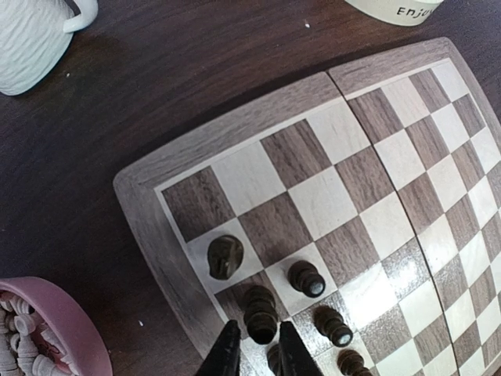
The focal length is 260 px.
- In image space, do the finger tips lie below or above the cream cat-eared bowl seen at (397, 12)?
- The finger tips appear below the cream cat-eared bowl seen at (397, 12) in the photo.
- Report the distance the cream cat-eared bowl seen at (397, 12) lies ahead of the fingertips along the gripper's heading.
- 158 mm along the approach axis.
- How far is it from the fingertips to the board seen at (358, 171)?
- 99 mm from the fingertips.
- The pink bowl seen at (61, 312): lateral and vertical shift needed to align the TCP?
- Approximately 125 mm to the left and 31 mm down.
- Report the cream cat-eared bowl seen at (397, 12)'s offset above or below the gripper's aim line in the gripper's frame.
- 162 mm up relative to the gripper axis.
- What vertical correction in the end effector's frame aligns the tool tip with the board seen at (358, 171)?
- In the gripper's frame, the vertical correction needed to align with the board seen at (358, 171) is 41 mm up.
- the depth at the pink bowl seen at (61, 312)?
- Close to 123 mm.
